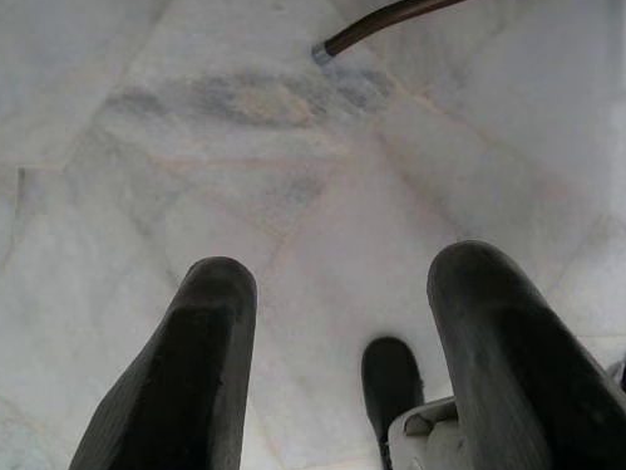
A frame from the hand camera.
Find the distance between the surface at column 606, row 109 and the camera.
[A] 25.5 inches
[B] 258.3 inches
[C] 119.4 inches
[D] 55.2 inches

A

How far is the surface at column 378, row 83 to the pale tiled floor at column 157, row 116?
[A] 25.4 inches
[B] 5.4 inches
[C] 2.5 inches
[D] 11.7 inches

D

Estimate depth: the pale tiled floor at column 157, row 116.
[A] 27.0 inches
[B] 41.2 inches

A

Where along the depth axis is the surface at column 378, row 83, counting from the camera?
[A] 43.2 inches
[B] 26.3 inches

B

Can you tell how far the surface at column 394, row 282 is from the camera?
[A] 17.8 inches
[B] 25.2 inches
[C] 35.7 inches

B

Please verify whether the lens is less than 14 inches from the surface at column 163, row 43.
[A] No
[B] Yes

A

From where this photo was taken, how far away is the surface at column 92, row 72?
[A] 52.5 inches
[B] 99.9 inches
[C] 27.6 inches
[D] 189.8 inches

C

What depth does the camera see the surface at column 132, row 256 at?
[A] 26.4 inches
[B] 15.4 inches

A

